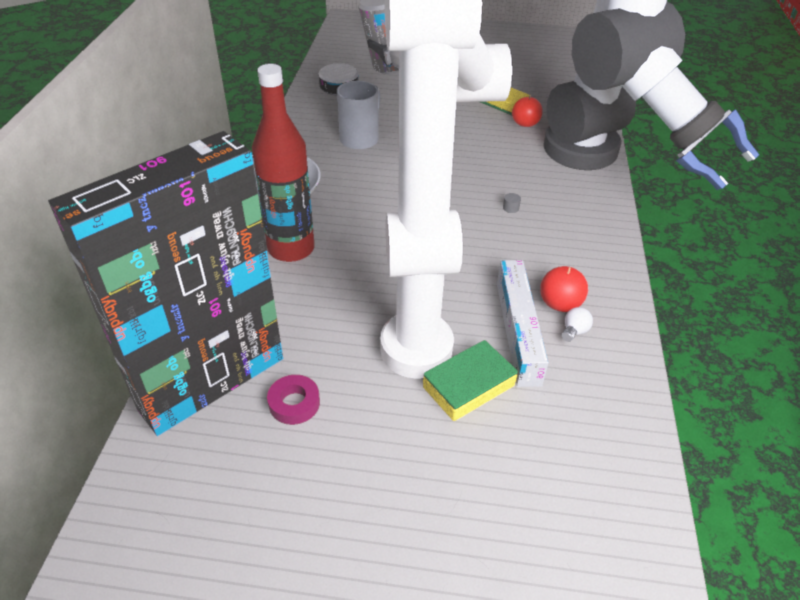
Which is nearest the camera out of the box at [177, 275] and the sponge at [469, 379]?
box
Please report the distance between the lens and the bulb at [576, 323]. Measure in inches. A rough figure will do. Leave out the unit.
37
How far from the bulb at [576, 323] is the sponge at [469, 379]? Measure in inches. A rough figure will do. Leave out the unit.
7
Of the two, the spot at pixel [770, 240] and the spot at pixel [493, 27], which is closest to the camera?
spot at pixel [493, 27]
Would the spot at pixel [44, 131] be farther from the viewpoint than the spot at pixel [525, 68]?
no
Is the spot at pixel [240, 433] more distant from the camera than 24 in?
yes
Find the distance between the spot at pixel [14, 305] and the camera. Measure in inches. A rough figure will do. Leave out the unit.
46
